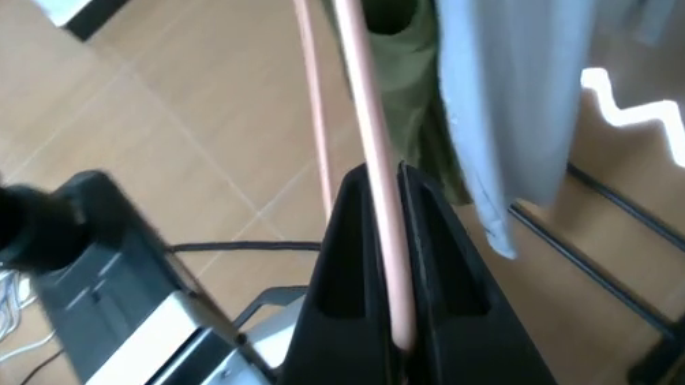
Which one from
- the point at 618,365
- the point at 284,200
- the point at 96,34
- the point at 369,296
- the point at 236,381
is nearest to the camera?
the point at 369,296

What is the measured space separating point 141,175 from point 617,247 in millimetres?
1343

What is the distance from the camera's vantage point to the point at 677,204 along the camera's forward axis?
91.9 centimetres

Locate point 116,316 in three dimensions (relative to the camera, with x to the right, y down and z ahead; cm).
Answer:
(-23.5, 12.9, 46.6)

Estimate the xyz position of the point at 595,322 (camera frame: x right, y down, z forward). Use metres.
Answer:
(0.530, 0.273, 0.907)

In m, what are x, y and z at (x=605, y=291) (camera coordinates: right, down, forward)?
(0.556, 0.209, 0.917)

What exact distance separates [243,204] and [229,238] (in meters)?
0.103

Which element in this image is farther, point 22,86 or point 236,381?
point 22,86

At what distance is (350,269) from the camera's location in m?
0.100

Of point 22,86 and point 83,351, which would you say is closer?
point 83,351

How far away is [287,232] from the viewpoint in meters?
1.208

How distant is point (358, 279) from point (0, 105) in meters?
2.168

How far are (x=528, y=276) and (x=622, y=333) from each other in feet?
0.689

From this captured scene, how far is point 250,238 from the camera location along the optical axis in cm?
123.8

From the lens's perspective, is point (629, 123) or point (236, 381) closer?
point (236, 381)

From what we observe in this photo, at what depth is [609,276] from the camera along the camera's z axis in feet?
3.033

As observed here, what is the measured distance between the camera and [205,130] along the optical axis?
4.616 ft

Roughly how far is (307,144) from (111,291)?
2.799ft

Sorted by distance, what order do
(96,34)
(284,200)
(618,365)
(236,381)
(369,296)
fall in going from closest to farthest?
(369,296), (236,381), (618,365), (284,200), (96,34)

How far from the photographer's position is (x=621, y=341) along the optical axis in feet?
2.894

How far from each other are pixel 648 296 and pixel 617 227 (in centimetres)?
15.4

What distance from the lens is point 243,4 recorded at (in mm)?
1515

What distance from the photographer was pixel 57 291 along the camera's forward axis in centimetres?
49.3
